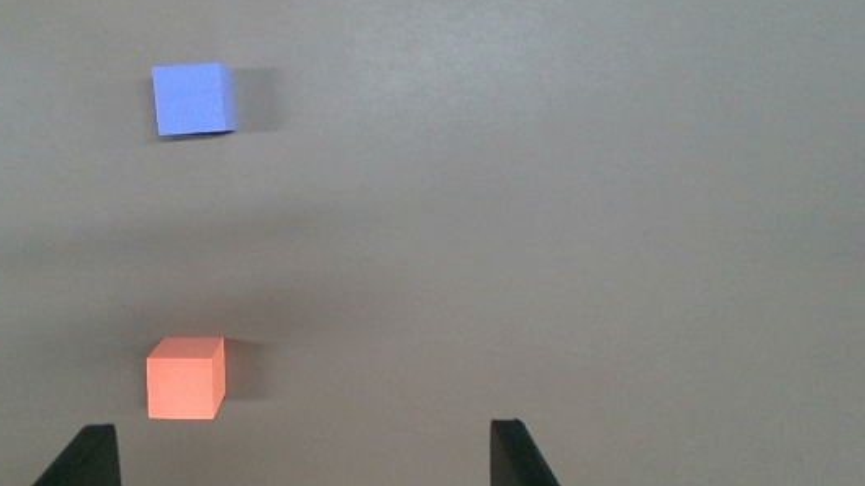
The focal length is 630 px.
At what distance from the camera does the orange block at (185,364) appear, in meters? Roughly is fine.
0.59
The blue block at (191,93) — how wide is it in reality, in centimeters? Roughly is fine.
7
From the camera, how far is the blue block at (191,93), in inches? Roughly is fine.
22
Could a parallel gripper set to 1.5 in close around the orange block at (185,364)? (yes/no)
no
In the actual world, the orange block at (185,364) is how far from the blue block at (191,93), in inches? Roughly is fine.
10
